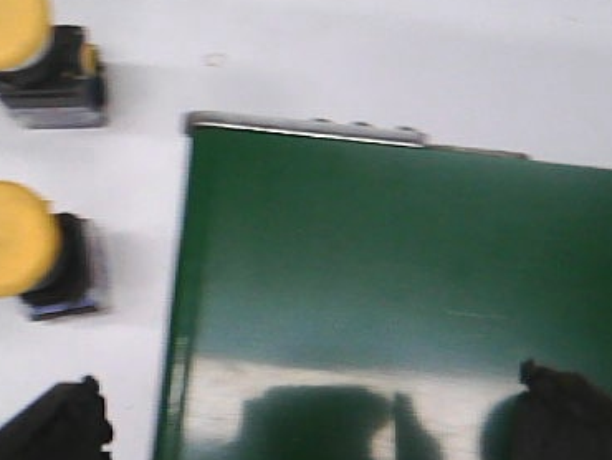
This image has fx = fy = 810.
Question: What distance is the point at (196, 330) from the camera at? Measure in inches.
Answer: 10.0 in

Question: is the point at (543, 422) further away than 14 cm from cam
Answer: Nope

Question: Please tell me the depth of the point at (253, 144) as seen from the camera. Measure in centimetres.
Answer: 26.3 cm

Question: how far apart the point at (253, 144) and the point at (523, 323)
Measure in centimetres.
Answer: 10.2 cm

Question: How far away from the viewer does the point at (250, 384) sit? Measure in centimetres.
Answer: 24.9 cm

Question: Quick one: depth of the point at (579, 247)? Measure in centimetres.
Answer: 25.3 cm

